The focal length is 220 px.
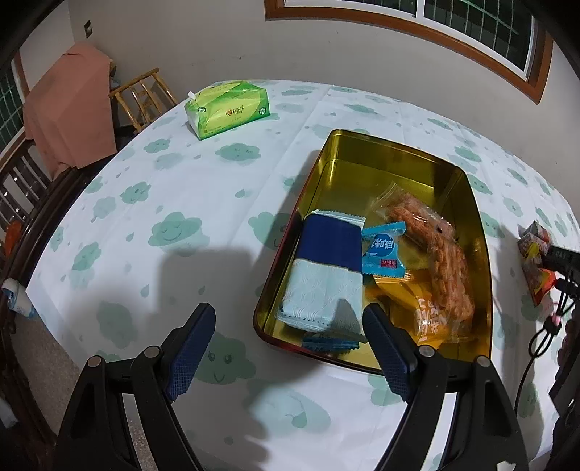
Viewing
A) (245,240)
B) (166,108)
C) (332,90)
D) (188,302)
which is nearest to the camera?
(188,302)

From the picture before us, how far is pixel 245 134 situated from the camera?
32.3 cm

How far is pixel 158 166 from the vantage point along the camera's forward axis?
0.30m

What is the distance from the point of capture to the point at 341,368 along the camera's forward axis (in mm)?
150

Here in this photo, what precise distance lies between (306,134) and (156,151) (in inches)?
10.48

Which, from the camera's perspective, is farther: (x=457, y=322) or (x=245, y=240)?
(x=245, y=240)

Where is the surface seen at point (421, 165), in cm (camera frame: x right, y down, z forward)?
(16.3, -10.0, 22.7)

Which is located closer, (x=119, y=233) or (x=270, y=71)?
(x=119, y=233)

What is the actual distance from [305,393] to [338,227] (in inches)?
5.50

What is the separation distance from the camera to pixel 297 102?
391mm

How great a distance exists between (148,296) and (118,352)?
0.07 metres

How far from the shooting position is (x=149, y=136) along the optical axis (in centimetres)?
36.7

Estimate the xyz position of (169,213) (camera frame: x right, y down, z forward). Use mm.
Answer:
(-144, -40, 241)

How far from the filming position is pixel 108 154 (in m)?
1.36

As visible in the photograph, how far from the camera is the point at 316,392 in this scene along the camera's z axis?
0.14m

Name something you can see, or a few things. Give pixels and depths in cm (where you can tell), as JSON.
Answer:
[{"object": "gold tin", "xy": [384, 170], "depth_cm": 25.6}, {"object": "small blue packet", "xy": [382, 250], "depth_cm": 17.3}, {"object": "pink cloth", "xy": [69, 109]}, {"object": "wooden chair", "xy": [145, 98], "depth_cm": 109.2}, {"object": "green tissue pack", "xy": [227, 109], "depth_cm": 30.5}]

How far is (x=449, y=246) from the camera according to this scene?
0.15 m

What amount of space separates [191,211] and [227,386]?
18.9 centimetres
